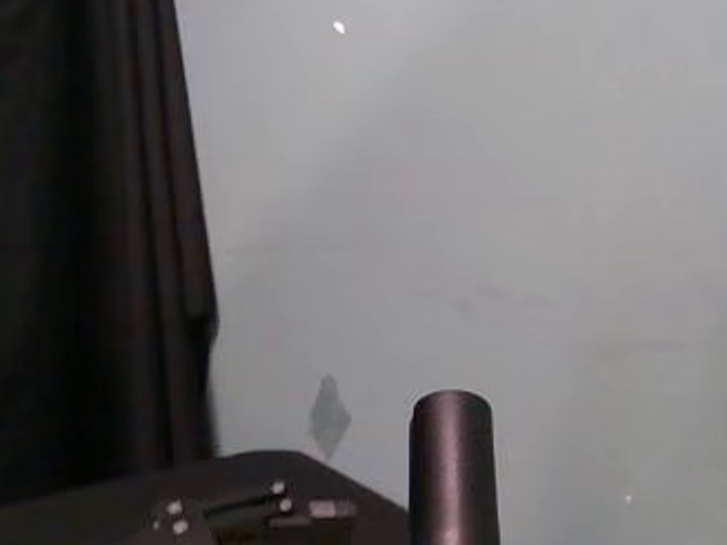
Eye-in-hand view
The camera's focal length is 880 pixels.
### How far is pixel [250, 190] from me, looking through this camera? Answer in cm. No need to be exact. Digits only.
86

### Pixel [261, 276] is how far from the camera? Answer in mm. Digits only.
860

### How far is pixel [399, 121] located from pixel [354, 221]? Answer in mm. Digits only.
101

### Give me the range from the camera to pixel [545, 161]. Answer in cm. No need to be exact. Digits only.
54

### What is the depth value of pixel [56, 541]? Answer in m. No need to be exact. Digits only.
0.66

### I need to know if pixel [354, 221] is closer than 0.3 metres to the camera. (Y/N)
N

